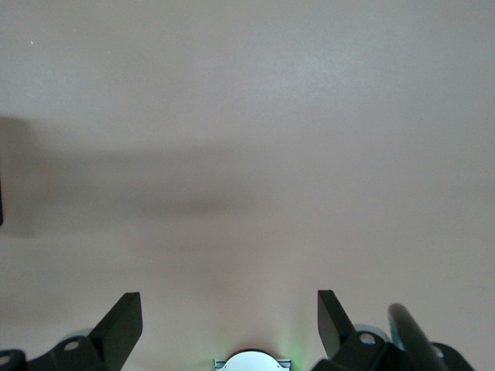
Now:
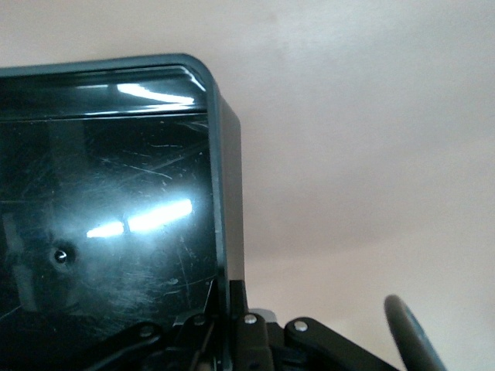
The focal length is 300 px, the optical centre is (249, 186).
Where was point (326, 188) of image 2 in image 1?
[204, 153]
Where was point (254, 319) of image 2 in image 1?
on the gripper
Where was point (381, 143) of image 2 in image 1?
[244, 132]
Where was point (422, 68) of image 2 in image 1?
[276, 91]
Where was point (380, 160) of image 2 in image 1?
[242, 144]
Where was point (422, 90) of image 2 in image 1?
[275, 105]
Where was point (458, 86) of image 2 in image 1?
[297, 109]
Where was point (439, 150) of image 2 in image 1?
[282, 148]
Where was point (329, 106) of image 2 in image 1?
[214, 99]
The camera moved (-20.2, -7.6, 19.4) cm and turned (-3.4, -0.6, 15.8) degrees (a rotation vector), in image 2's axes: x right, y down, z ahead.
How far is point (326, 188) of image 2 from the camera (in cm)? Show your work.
Same point in image 1: (204, 153)
Lens distortion: small
With the camera's turn undone = (204, 153) rotated by (3.4, 0.6, -15.8) degrees = (197, 148)
Disparity in x = 197 − 326 = -129 px
Pixels from centre = 197 − 249 = -52 px
Depth = (focal length × move right − pixels from centre × move ahead) / disparity = (300 × (-20.2) − (-52) × 19.4) / (-129) = (-6060 − (-1008.8)) / (-129) = -5051.2 / (-129) = 39.2 cm
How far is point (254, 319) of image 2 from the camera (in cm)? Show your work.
Same point in image 1: it moves with the camera, so can't triangulate
Depth ≈ 11.7 cm
